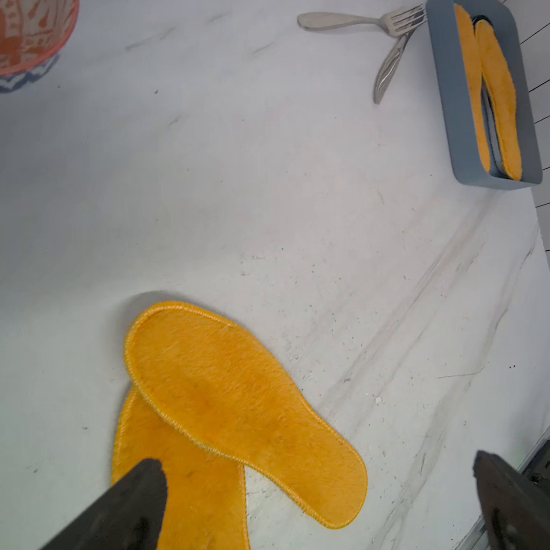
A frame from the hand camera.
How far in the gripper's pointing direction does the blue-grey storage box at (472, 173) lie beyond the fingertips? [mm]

~371 millimetres.

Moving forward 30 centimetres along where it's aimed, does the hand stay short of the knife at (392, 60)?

Yep.

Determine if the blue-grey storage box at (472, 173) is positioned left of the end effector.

Nope.

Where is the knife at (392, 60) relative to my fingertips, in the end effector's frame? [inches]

3.9 inches right, then 5.6 inches up, then 15.7 inches forward.

